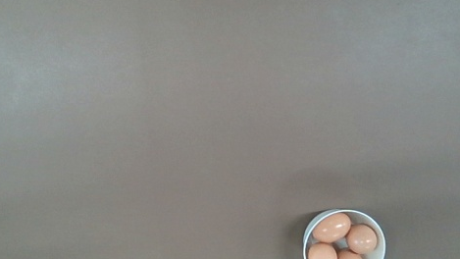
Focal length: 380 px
the egg at (333,228) width estimate: 1.4 inches
approx. length of the egg at (333,228): 2.2 inches
